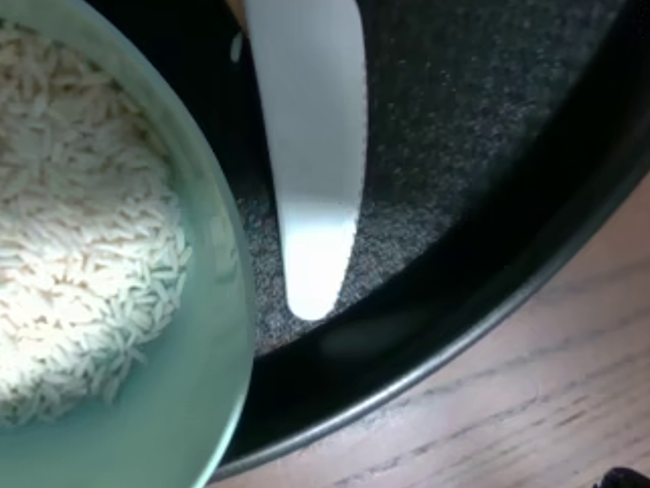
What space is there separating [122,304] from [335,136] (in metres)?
0.060

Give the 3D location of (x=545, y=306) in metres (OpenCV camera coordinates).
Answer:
(0.056, 0.016, 0.170)

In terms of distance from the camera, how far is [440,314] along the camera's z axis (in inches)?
5.91

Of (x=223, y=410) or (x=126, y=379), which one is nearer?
(x=223, y=410)

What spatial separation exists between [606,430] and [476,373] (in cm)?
4.2

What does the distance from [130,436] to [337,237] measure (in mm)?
64

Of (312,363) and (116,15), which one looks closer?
(116,15)

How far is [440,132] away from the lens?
0.149 m

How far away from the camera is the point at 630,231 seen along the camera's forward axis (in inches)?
6.57

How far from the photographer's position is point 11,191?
12.6 centimetres

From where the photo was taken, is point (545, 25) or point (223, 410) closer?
point (223, 410)

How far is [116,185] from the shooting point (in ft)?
0.442

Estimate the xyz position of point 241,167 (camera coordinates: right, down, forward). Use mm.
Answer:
(-19, -17, 146)

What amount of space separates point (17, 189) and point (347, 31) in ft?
0.240

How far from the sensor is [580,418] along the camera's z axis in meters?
0.180

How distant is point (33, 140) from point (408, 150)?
79 millimetres

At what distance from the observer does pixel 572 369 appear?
17.5cm

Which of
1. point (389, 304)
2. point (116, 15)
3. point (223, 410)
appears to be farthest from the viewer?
point (389, 304)

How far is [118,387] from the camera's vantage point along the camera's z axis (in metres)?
0.152

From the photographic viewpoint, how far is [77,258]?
13.7 centimetres

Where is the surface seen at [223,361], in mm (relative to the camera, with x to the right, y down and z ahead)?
(-19, 22, 119)

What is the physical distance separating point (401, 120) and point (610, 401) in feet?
0.319

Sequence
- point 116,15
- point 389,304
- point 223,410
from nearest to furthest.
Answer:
point 223,410
point 116,15
point 389,304
